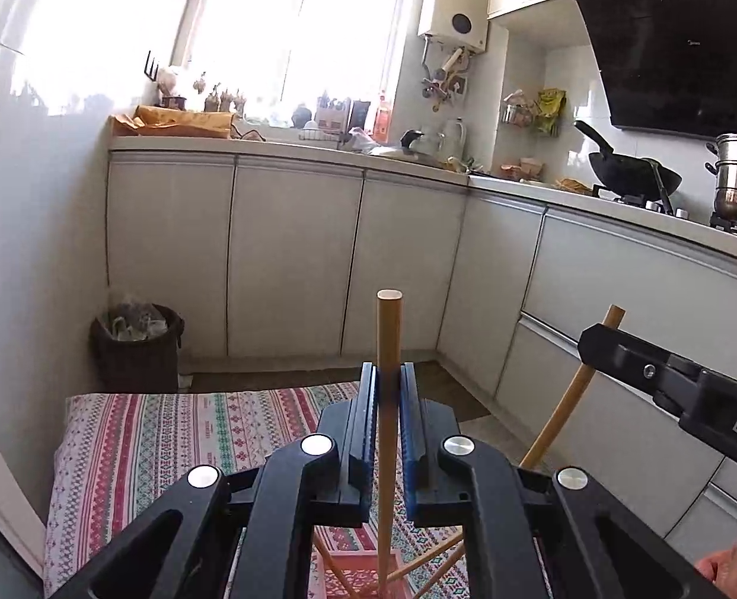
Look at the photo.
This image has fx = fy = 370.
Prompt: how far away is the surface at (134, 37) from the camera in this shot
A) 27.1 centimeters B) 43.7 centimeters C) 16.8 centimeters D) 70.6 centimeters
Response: D) 70.6 centimeters

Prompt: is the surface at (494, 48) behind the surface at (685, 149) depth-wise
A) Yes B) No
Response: A) Yes

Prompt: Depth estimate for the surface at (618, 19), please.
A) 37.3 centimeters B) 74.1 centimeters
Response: B) 74.1 centimeters

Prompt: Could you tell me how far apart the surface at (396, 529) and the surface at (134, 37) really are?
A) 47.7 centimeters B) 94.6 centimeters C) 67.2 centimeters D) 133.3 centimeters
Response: D) 133.3 centimeters

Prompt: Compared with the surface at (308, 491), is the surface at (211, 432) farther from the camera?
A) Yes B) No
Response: A) Yes

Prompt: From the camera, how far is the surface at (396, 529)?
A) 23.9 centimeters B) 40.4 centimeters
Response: B) 40.4 centimeters

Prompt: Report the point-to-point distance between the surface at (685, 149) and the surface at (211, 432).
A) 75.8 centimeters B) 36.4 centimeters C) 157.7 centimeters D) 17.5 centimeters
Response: C) 157.7 centimeters

